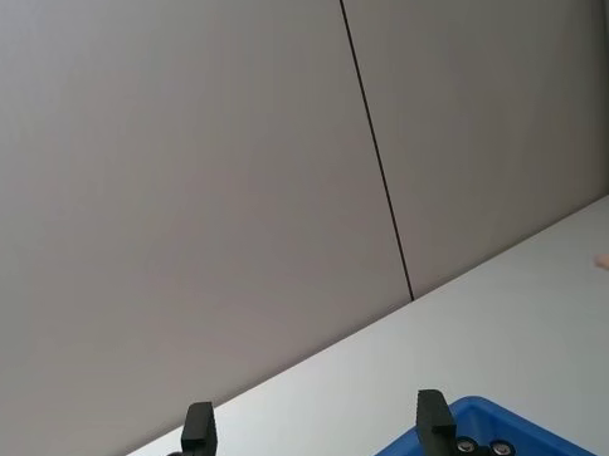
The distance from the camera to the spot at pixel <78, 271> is 0.45 meters.
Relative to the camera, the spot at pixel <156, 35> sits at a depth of 0.47 meters.
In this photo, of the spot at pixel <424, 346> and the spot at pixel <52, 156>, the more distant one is the spot at pixel <424, 346>.
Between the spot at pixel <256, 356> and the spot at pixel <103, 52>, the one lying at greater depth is the spot at pixel <256, 356>.
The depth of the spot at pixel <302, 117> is 0.55 meters.
